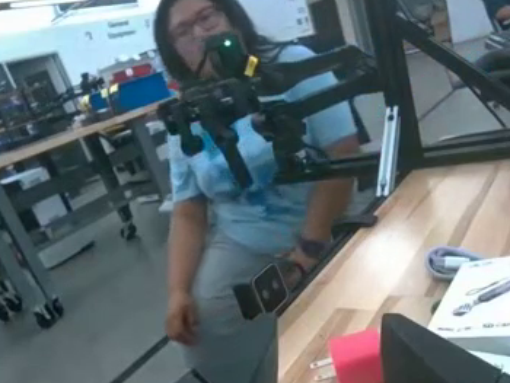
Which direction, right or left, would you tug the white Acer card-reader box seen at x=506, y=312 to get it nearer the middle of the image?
left

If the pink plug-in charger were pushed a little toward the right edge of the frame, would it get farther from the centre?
yes

